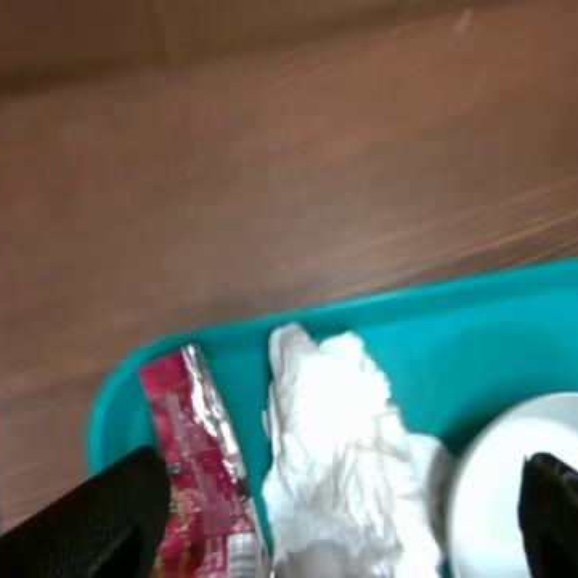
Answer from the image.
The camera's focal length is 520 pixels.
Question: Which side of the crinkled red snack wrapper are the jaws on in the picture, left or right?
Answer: right

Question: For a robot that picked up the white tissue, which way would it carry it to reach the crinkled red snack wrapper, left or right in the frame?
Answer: left

